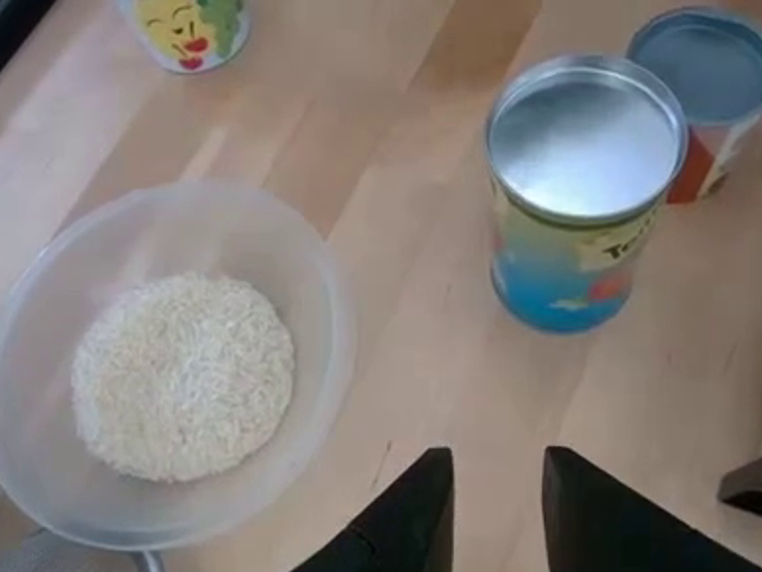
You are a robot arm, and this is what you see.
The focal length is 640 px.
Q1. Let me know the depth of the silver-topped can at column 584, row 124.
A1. 21.9 cm

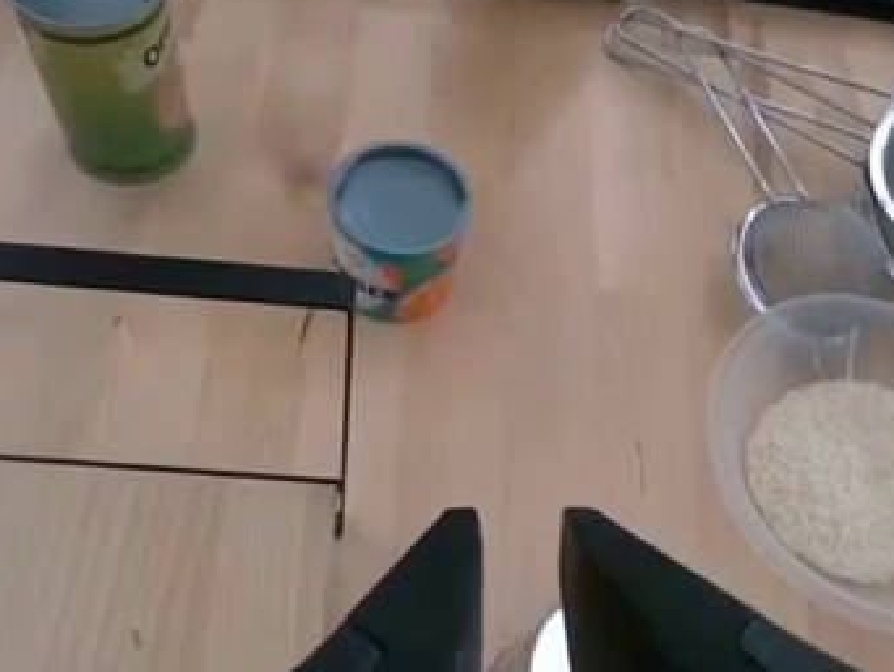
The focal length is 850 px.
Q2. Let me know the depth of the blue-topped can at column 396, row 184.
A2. 38.9 cm

